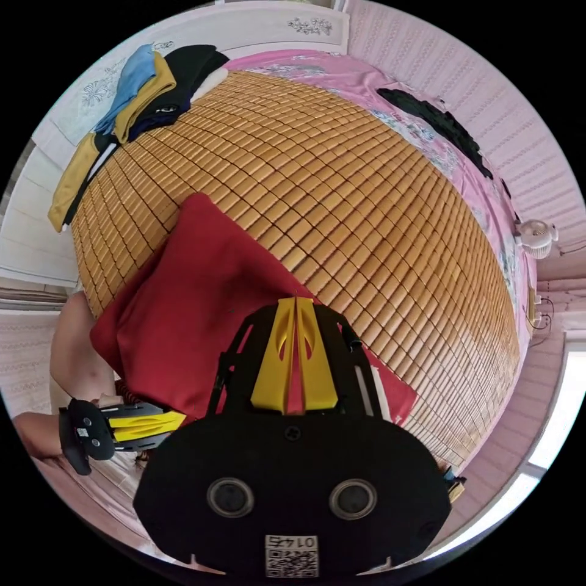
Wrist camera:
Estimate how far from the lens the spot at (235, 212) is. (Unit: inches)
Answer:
Its depth is about 10.0 inches.
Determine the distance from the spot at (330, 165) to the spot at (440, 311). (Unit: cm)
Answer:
Best guess: 37.7 centimetres.
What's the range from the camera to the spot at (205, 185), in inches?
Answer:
About 9.9 inches from the camera.
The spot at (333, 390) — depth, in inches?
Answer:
Maybe 2.4 inches.
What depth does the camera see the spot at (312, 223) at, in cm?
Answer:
Its depth is about 26.7 centimetres.
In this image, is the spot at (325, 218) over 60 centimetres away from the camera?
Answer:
no
